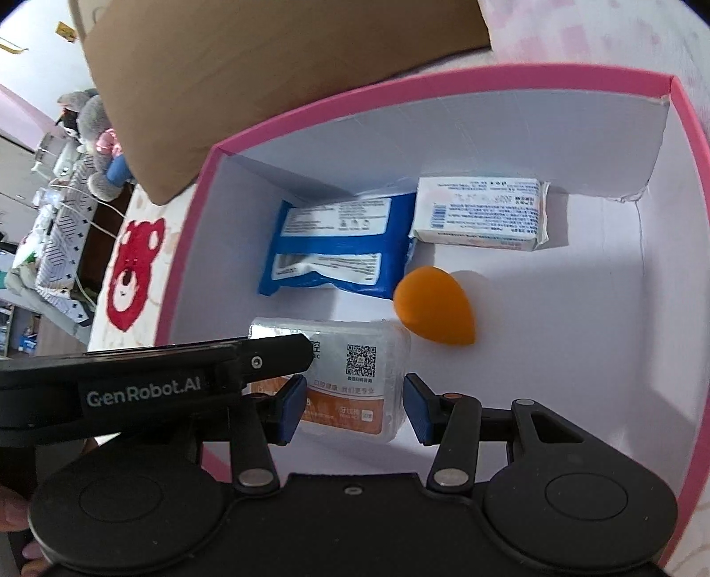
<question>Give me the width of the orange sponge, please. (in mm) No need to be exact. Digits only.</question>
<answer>45</answer>
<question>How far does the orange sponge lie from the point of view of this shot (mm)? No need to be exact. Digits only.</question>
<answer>181</answer>
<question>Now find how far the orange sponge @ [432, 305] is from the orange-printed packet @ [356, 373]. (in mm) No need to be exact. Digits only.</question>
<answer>68</answer>
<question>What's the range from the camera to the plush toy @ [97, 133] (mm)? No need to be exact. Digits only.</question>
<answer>685</answer>
